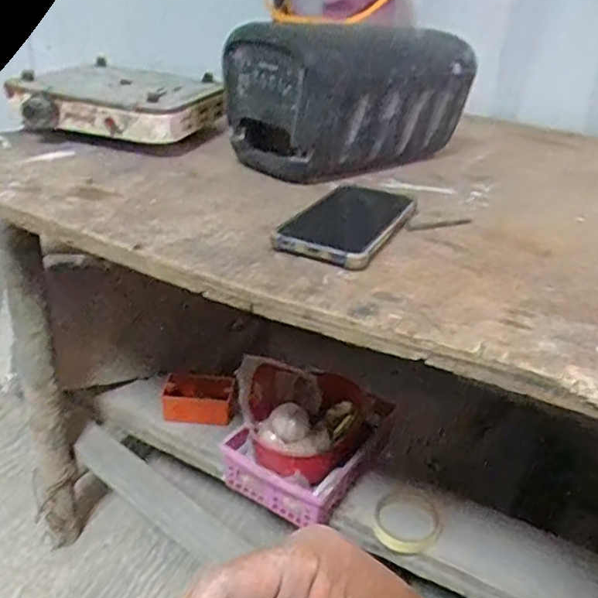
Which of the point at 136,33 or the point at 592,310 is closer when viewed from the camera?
the point at 592,310

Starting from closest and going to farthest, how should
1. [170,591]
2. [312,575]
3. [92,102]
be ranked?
[312,575]
[92,102]
[170,591]

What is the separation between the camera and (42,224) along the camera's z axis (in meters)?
0.493

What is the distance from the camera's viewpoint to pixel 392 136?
0.650m

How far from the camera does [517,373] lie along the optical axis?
0.347m

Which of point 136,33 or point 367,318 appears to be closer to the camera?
point 367,318

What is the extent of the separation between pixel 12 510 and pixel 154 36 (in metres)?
0.881

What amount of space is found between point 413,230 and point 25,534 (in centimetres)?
78.6

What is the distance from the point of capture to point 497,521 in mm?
770

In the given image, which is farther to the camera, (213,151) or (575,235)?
(213,151)

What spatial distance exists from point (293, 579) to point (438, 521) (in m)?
0.593

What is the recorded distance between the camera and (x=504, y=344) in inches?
14.52

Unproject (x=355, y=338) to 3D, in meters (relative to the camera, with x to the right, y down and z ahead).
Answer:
(0.037, 0.026, 0.385)

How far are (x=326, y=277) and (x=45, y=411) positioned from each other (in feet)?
1.770

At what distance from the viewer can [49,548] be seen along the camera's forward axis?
2.972ft

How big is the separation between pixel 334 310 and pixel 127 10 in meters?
0.991

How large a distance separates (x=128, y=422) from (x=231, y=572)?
0.739 metres

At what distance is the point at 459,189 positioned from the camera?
2.178ft

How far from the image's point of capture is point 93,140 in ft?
2.172

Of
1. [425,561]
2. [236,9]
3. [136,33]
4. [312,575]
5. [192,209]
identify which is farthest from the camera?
[136,33]

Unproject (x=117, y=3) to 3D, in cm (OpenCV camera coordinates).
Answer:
(-34.3, -55.9, 113.1)

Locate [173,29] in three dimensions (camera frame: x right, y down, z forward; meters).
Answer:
(-0.232, -0.498, 1.105)

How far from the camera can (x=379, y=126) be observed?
64.4 centimetres
